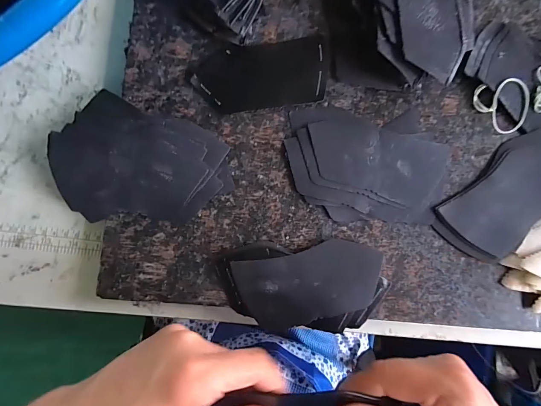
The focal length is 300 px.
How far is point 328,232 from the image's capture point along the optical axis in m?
0.29

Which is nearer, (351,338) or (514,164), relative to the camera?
(514,164)

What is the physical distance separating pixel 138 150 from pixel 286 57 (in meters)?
0.17

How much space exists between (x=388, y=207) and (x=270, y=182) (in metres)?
0.12

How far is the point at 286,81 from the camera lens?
0.968ft

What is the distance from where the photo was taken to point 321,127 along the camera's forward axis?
0.29m

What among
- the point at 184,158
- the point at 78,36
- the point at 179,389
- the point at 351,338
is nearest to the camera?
the point at 179,389

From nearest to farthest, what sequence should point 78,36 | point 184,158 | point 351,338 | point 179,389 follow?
point 179,389 < point 184,158 < point 78,36 < point 351,338

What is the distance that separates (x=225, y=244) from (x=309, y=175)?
4.01 inches

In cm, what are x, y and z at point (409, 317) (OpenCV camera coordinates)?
(13.3, 11.1, 29.2)

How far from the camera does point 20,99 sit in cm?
29.7

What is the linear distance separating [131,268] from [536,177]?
1.301 ft

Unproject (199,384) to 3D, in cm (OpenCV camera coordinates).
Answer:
(-3.9, 10.0, 16.8)

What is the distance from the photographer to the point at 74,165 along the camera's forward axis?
0.886 feet

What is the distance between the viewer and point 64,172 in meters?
0.27

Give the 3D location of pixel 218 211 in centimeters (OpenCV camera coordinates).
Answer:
(-4.9, 0.8, 28.4)

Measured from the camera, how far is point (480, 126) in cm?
30.6

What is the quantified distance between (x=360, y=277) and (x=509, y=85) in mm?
243

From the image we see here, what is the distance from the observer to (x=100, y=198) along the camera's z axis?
0.27m

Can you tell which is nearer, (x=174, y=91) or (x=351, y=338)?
(x=174, y=91)

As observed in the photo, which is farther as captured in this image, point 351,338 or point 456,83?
point 351,338

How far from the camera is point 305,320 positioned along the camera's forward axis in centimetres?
27.7

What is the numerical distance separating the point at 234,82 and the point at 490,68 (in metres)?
0.25
